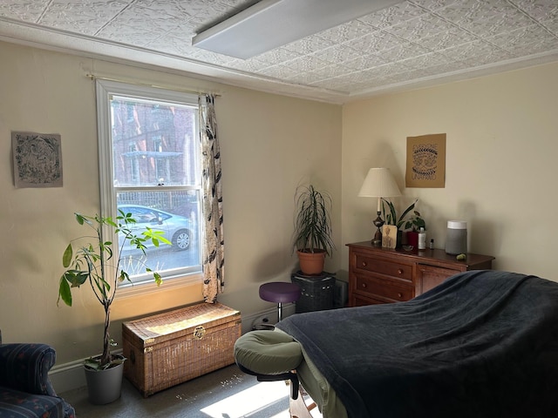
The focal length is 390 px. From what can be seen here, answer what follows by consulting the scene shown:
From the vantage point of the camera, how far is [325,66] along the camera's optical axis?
308 centimetres

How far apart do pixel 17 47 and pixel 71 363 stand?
2176 millimetres

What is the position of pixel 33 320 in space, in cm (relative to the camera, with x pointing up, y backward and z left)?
(-75, -265, 166)

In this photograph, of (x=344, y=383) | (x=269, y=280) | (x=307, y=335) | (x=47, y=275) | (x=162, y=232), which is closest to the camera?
(x=344, y=383)

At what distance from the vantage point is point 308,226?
411 cm

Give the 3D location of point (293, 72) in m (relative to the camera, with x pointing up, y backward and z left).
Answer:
(1.14, -3.26, -0.12)

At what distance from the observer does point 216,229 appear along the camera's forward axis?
3.42 metres

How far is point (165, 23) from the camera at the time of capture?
87.0 inches

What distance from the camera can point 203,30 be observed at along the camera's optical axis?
2316mm

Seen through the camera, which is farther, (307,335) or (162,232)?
(162,232)

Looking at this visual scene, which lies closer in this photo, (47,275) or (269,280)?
(47,275)

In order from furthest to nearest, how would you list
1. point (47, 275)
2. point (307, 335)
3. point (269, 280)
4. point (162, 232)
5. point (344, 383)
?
1. point (269, 280)
2. point (162, 232)
3. point (47, 275)
4. point (307, 335)
5. point (344, 383)

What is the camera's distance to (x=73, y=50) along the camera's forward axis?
267 centimetres

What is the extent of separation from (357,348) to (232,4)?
1.84 metres

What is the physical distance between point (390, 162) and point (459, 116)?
0.81 m

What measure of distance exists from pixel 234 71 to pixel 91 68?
41.9 inches

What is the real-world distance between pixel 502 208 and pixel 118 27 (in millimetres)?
3150

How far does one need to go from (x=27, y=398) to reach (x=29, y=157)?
1.49 m

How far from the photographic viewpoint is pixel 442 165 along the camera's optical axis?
143 inches

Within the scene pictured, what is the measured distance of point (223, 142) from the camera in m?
3.55

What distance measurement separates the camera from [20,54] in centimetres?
252

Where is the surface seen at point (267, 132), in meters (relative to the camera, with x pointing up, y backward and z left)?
(0.76, -3.88, 0.12)

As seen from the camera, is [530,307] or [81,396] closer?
[530,307]
